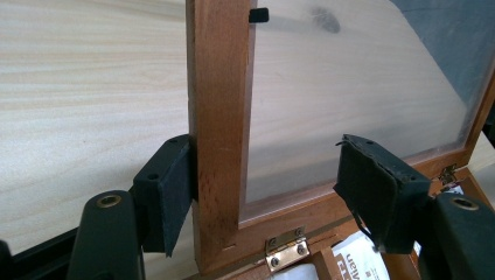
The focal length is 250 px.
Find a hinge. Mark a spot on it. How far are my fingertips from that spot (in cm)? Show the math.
Where the fingertips would meet: pixel (269, 157), depth ≈ 11.4 cm
Hinge: pixel (286, 247), depth ≈ 12.3 cm
Ahead = object depth - fingertip depth = 12.3 - 11.4 = 0.9 cm
Right of the fingertips ≈ 0.9 cm
Down from the fingertips ≈ 4.5 cm
Total distance = √(ahead² + right² + down²) = √(0.9² + 0.9² + 4.5²) = 4.7 cm
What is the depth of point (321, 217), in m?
0.14
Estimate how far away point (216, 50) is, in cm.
7.1
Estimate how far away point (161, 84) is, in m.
0.19
